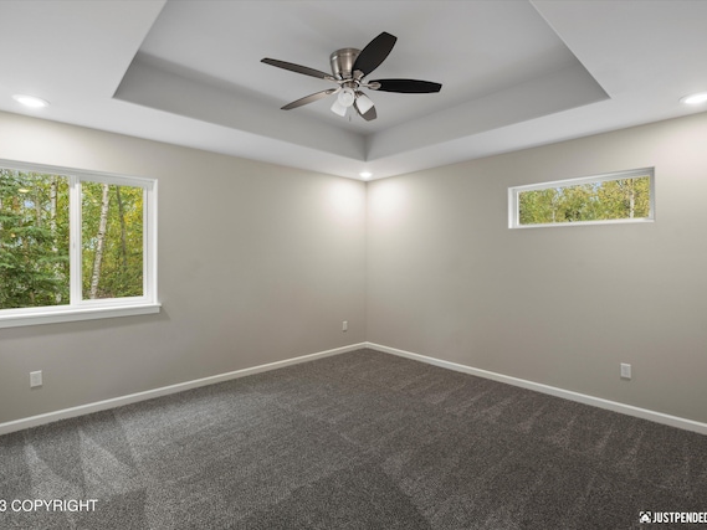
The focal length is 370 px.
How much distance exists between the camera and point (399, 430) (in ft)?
9.21

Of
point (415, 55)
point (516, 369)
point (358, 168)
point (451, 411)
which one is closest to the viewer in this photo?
point (415, 55)

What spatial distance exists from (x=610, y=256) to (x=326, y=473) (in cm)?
287

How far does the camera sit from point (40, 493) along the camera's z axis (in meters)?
2.09

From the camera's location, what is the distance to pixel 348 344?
515 cm

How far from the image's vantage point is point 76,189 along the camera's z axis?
3182mm

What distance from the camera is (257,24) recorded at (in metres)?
2.25

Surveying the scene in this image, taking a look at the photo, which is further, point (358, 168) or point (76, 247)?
point (358, 168)

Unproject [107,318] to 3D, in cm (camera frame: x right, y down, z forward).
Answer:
(-211, 46, 324)

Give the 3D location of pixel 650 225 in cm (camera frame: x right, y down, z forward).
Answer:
(240, -32, 297)

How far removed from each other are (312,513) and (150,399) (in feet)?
7.34

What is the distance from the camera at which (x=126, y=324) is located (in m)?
3.34

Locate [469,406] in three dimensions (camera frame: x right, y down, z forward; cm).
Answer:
(101, 124, 325)

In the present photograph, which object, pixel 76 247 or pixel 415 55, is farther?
pixel 76 247

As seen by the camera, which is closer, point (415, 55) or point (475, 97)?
point (415, 55)

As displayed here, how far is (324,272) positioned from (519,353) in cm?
247

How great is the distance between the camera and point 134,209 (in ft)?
11.5

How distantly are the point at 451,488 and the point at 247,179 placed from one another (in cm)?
345

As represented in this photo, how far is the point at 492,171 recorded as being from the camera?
12.9ft

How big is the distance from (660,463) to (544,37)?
2804 mm

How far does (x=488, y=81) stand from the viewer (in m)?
2.96

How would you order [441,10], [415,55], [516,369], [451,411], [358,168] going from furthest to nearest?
[358,168]
[516,369]
[451,411]
[415,55]
[441,10]

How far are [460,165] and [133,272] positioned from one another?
3.57 meters
